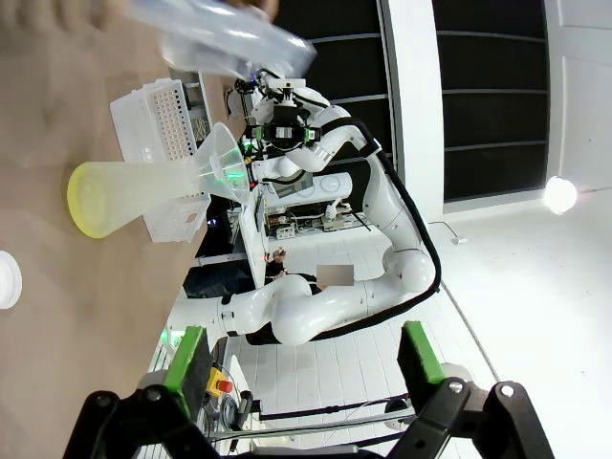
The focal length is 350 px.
camera distance: pixel column 117, row 241 less than pixel column 140, row 85? Yes or no?
=> yes
So which is further, pixel column 46, row 372 or pixel column 327, row 188?
=> It's pixel column 327, row 188.
Which is the more distant of pixel column 308, row 373 and pixel column 306, row 21?
=> Pixel column 306, row 21 is further.
Is the gap between the camera and pixel column 43, row 293 smaller than 12 cm? Yes or no?
=> no
